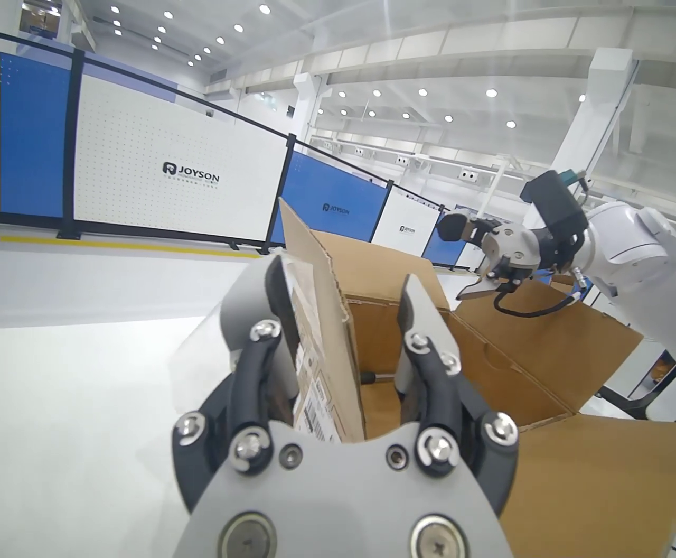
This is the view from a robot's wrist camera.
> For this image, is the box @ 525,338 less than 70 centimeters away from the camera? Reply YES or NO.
YES
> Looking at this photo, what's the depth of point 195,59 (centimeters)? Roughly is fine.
about 910 centimeters
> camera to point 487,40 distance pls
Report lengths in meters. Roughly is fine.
about 6.23 meters
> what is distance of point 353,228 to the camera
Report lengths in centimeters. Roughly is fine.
about 319 centimeters
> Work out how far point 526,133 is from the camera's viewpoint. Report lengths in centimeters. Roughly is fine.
about 771 centimeters
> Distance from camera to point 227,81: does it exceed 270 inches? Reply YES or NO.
YES
